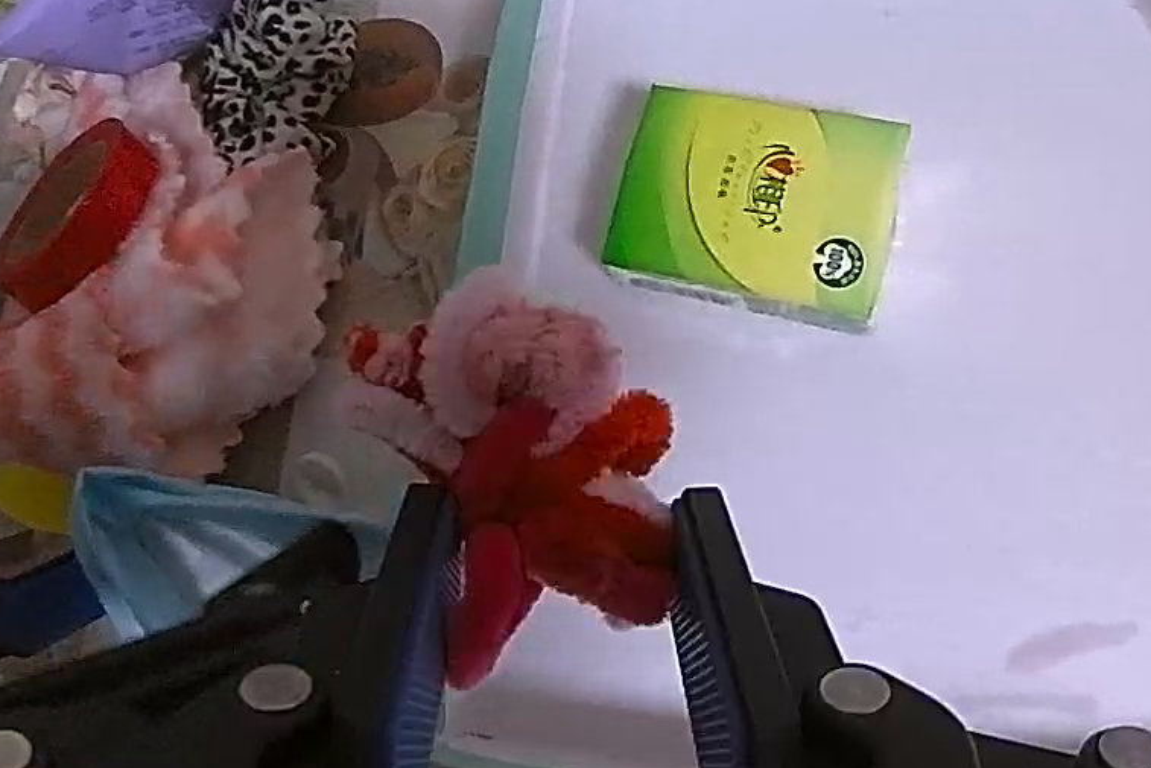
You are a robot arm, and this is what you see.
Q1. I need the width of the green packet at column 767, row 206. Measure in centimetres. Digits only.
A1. 6.3

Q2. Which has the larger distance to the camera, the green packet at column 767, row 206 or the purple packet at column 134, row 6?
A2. purple packet

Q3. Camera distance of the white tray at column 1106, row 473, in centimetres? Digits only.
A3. 18.0

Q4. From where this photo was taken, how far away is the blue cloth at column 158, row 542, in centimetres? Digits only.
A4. 18.8

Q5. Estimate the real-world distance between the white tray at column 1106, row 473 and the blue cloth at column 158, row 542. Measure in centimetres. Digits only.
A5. 21.2

